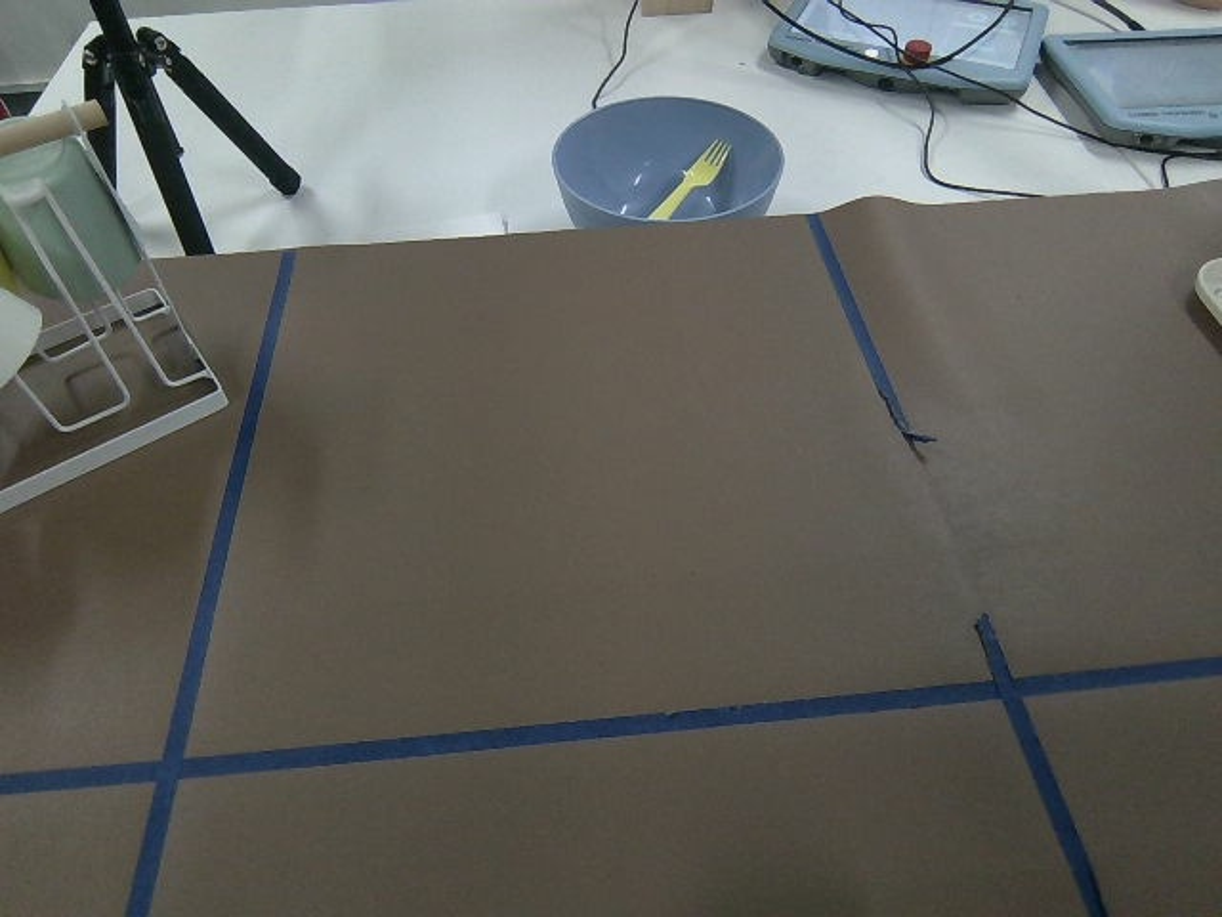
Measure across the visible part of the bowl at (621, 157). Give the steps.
True span ~ 19.5 cm
Opposite edges: (554, 167), (781, 152)
Apparent span = sqrt((781 - 554)**2 + (167 - 152)**2) = 227 px
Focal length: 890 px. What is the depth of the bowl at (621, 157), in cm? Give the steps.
Distance from the camera = focal length * true span / apparent span = 890 * 19.5 / 227 = 76.5 cm
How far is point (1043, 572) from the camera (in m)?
0.477
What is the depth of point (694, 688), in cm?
43.6
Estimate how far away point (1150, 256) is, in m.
0.647
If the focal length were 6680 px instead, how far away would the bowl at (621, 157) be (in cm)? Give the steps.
Distance from the camera = focal length * true span / apparent span = 6680 * 19.5 / 227 = 573.8 cm
